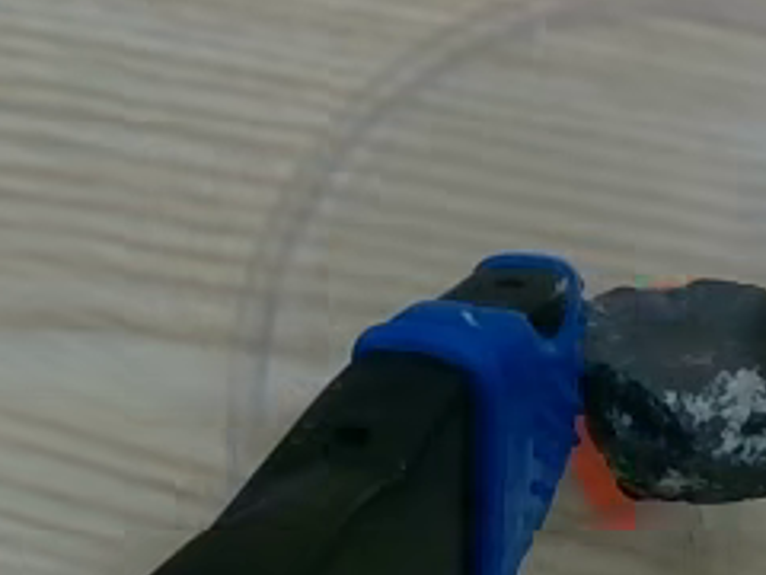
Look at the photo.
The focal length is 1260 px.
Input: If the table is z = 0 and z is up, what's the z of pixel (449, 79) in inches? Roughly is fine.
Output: Its height is 0 inches.
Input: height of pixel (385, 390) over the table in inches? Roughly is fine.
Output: It's 1 inch up.
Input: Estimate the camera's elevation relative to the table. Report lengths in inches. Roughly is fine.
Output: It's 6 inches up.
